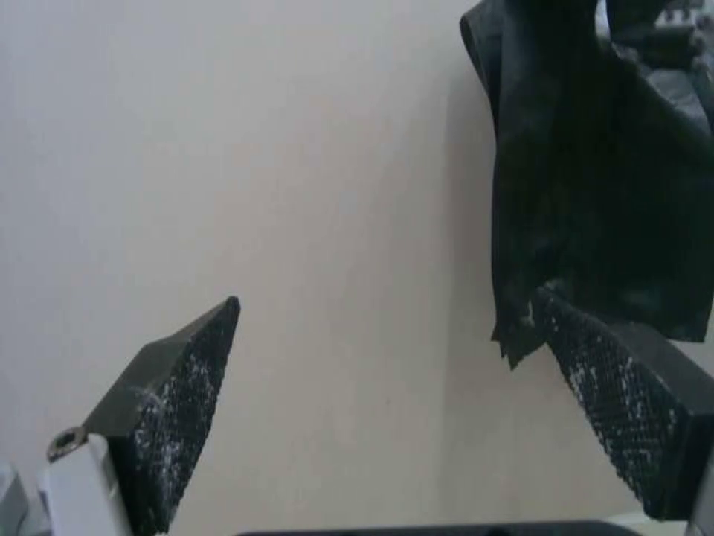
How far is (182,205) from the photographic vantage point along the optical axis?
1.391 feet

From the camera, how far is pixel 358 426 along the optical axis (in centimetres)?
47.0

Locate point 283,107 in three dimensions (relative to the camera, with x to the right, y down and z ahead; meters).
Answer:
(-0.080, -0.137, 0.404)

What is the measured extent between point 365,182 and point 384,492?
30.6 centimetres

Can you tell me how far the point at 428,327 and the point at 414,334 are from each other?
18mm

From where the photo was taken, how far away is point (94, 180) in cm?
42.1

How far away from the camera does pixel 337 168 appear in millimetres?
414

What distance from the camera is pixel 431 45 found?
15.16 inches

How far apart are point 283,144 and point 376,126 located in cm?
10.6

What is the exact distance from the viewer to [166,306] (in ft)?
1.455

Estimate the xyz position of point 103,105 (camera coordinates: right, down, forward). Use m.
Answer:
(-0.287, -0.142, 0.408)

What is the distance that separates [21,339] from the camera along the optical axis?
17.31 inches

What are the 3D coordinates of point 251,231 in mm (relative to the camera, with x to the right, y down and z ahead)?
(-123, -35, 428)

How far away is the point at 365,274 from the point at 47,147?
38.6 centimetres

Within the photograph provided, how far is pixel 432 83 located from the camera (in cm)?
39.2

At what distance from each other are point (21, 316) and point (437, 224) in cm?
51.1

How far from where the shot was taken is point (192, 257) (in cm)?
43.3

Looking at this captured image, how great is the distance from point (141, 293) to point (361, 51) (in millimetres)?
338
